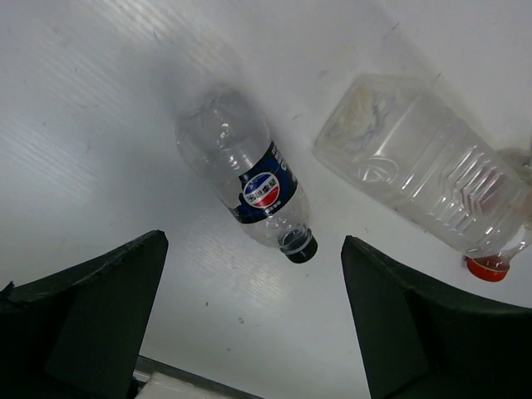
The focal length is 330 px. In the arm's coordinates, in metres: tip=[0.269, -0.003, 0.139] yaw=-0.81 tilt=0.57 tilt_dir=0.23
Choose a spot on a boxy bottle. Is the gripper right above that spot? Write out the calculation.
Boxy bottle: at (424, 166)
Spot straight below the gripper: (221, 184)
Gap right in the image ≈ 0.136 m
Gap up in the image ≈ 0.010 m
Image right, in the arm's axes = (cos(yaw), sin(yaw)) = (cos(-0.81), sin(-0.81)) = (0.689, -0.724)
Image up, in the arm's axes = (-sin(yaw), cos(yaw)) = (0.724, 0.689)
Move = gap right × image right + gap up × image up = 0.136 × (0.689, -0.724) + 0.010 × (0.724, 0.689) = (0.101, -0.092) m
Target = tip + move = (0.269, -0.003) + (0.101, -0.092) = (0.370, -0.095) m
Distance to move = √(0.101² + (-0.092)²) = 0.137 m
Lined up (within 0.02 m)? 0.137 ≥ 0.02, so no
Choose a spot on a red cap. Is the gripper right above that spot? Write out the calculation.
Red cap: at (485, 271)
Spot straight below the gripper: (221, 184)
Gap right in the image ≈ 0.299 m
Gap up in the image ≈ -0.140 m
Image right, in the arm's axes = (cos(yaw), sin(yaw)) = (cos(-0.81), sin(-0.81)) = (0.689, -0.724)
Image up, in the arm's axes = (-sin(yaw), cos(yaw)) = (0.724, 0.689)
Move = gap right × image right + gap up × image up = 0.299 × (0.689, -0.724) + (-0.140) × (0.724, 0.689) = (0.105, -0.313) m
Target = tip + move = (0.269, -0.003) + (0.105, -0.313) = (0.374, -0.316) m
Distance to move = √(0.105² + (-0.313)²) = 0.330 m
Lined up (within 0.02 m)? 0.330 ≥ 0.02, so no
